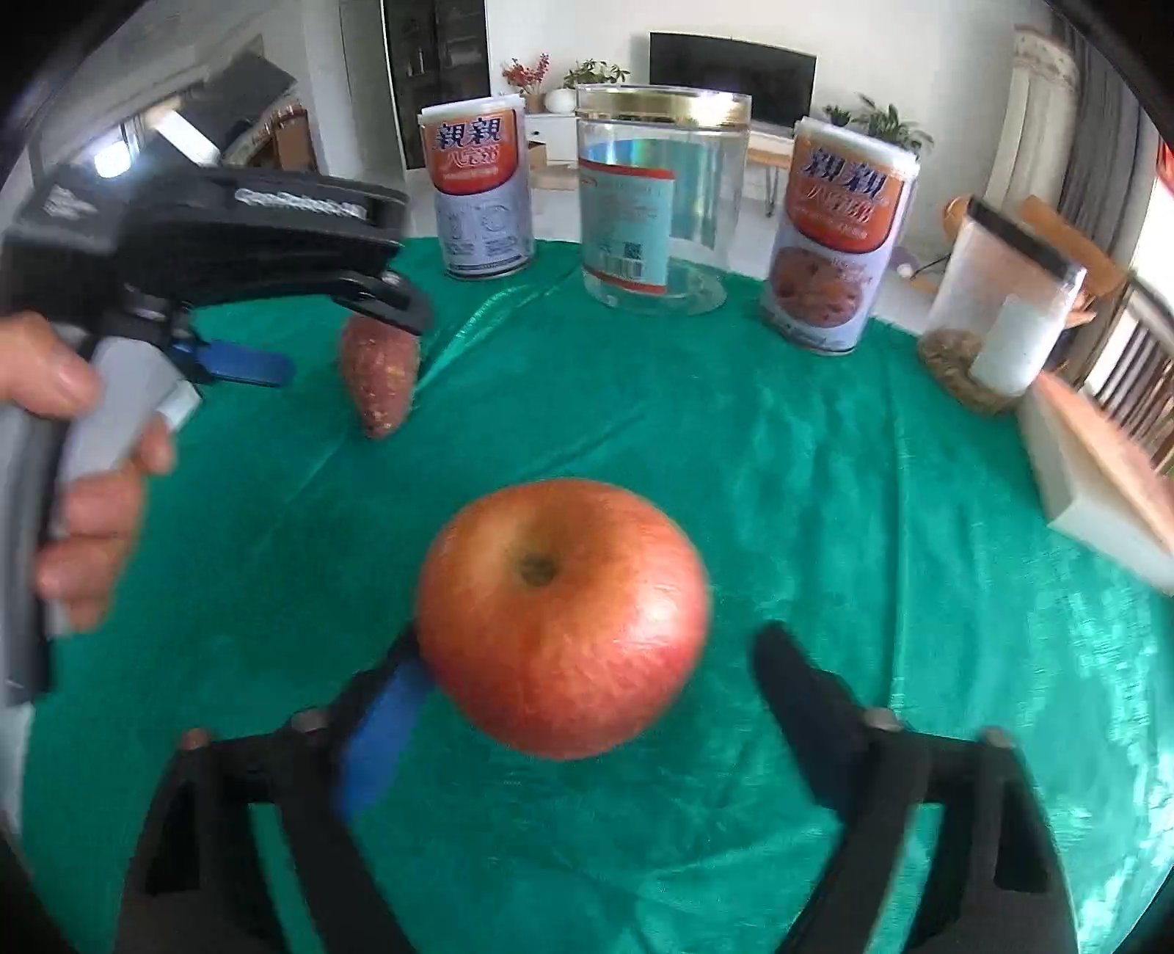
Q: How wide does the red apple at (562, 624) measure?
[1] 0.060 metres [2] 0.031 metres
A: 1
